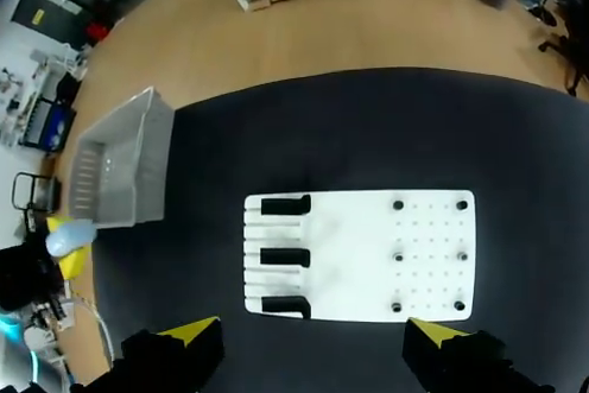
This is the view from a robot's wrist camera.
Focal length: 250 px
Need to know the nearer one: the box @ column 120, row 172 or the white board @ column 365, row 261. Return JSON. -> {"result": "white board"}
how wide is the white board @ column 365, row 261, more than 40 centimeters? Return JSON. -> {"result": false}
